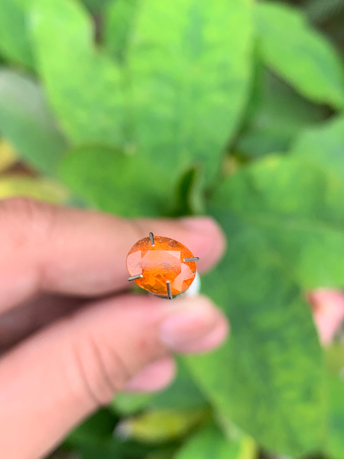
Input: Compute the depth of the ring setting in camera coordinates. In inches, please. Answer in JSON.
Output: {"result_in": 4.2}
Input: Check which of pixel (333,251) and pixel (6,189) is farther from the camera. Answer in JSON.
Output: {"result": "pixel (6,189)"}
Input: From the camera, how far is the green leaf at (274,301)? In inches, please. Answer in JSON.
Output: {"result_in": 6.3}
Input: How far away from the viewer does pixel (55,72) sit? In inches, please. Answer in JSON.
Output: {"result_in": 6.9}
